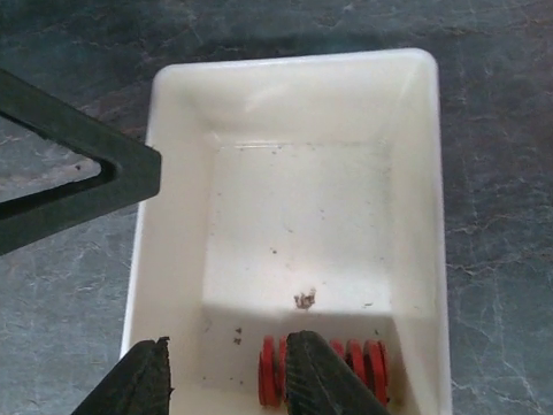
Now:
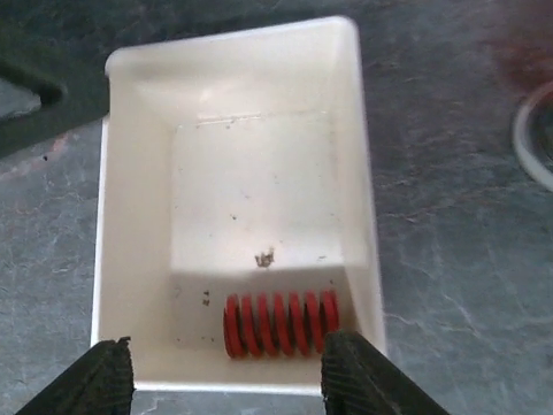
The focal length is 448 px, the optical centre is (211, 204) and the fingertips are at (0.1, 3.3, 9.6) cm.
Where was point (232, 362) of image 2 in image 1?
[264, 413]
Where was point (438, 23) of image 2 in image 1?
[515, 58]
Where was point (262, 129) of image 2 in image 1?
[311, 159]
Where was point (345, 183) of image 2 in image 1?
[401, 227]
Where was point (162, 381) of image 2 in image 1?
out of view
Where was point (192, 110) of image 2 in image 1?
[238, 132]
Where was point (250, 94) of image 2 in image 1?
[302, 121]
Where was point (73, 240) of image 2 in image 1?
[100, 258]
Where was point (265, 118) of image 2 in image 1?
[315, 147]
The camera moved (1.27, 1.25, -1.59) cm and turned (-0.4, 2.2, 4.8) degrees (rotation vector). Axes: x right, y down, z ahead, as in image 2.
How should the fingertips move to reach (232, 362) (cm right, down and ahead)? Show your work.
In image 1: (264, 413)
Lens distortion: small
Without the rotation = (264, 413) rotated by (0.4, -2.2, -4.8) degrees = (264, 404)
Shift in y = 404 − 362 = 42 px
Pixels from centre = 404 − 204 = 200 px
Depth = (focal length × move down − pixels from centre × move ahead) / shift = (448 × 1.25 − 200 × (-1.59)) / 42 = (560 − (-318)) / 42 = 878 / 42 = 20.9 cm
Right of the camera = (x − centre x) × depth / focal length = (232 − 211) × 20.9 / 448 = 1.0 cm
Down from the camera = (y − centre y) × depth / focal length = (362 − 204) × 20.9 / 448 = 7.4 cm
From the fingertips = (right, down, depth) − fingertips = (1.0, 7.4, 20.9) − (0.1, 3.3, 9.6) = (0.9, 4.1, 11.3) cm
Between the fingers? no
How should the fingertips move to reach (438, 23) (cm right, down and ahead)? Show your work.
In image 1: (515, 58)
Lens distortion: small
Without the rotation = (515, 58) rotated by (0.4, -2.2, -4.8) degrees = (478, 34)
Shift in x = 478 − 438 = 40 px
Pixels from centre = 478 − 211 = 267 px
Depth = (focal length × move right − pixels from centre × move ahead) / shift = (448 × 1.27 − 267 × (-1.59)) / 40 = (568.96 − (-424.53)) / 40 = 993.49 / 40 = 24.8 cm
Right of the camera ≈ 12.7 cm
Down from the camera ≈ -10.2 cm
From the fingertips = (right, down, depth) − fingertips = (12.7, -10.2, 24.8) − (0.1, 3.3, 9.6) = (12.6, -13.5, 15.2) cm
Between the fingers? no
